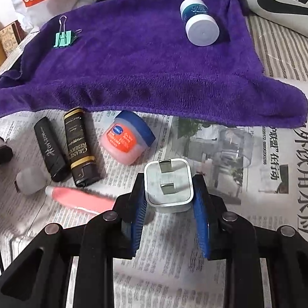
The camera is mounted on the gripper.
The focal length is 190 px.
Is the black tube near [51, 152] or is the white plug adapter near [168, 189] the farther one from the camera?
black tube
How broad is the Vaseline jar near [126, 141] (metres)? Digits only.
0.035
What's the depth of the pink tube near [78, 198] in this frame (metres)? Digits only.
0.126
